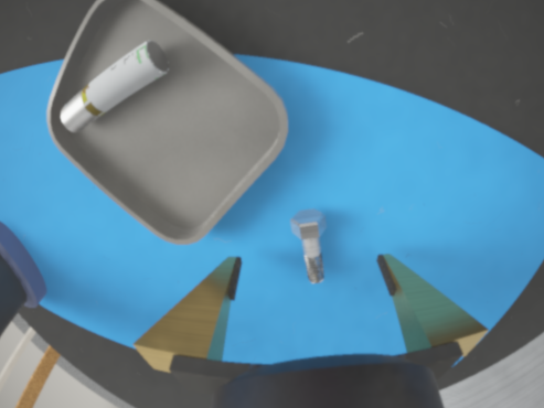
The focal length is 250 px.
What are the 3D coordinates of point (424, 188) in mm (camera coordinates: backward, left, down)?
(-99, -68, -7)

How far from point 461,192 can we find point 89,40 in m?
0.181

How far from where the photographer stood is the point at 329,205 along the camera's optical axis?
0.346 ft

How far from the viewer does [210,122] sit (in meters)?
0.089

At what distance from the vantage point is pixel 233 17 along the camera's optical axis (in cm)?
7.4

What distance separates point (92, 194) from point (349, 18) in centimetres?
14.3

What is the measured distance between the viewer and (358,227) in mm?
110

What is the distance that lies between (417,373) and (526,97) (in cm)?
13.6

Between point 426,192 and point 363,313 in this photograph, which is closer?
point 426,192

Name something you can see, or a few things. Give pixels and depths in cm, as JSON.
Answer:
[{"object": "tray", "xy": [170, 120], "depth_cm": 8.9}, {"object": "bolt", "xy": [308, 231], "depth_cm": 9.7}, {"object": "battery", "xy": [115, 85], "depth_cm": 7.0}]

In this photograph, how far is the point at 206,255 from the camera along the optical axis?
0.401 feet

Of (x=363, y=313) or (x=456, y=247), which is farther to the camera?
(x=363, y=313)

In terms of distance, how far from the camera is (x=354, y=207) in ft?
0.345

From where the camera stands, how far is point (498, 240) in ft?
0.359

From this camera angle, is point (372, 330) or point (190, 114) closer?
point (190, 114)

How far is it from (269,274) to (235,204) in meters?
0.042

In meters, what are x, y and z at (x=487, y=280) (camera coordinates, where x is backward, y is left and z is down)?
(-0.125, -0.147, 0.054)

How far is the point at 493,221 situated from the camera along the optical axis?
0.340ft
